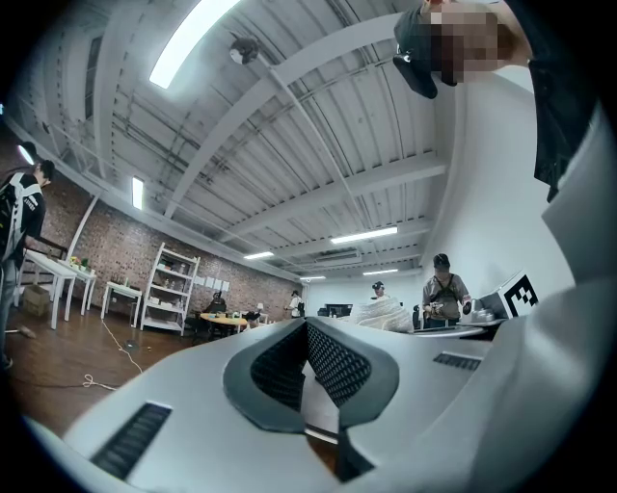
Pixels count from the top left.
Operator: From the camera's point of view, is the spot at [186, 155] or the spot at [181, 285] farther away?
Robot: The spot at [181, 285] is further.
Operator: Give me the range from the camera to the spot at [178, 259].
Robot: The camera is 9.9 feet from the spot at [178, 259].
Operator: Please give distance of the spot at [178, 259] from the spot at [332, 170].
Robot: The distance is about 13.5 feet.
